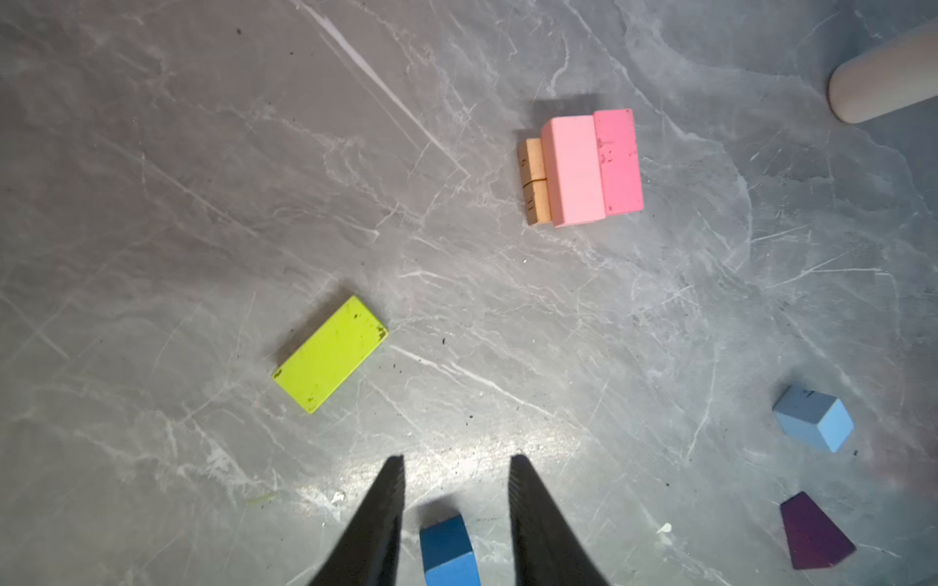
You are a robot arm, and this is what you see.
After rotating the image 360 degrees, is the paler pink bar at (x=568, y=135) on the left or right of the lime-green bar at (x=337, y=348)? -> Right
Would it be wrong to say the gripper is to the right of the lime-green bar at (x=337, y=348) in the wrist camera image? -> No
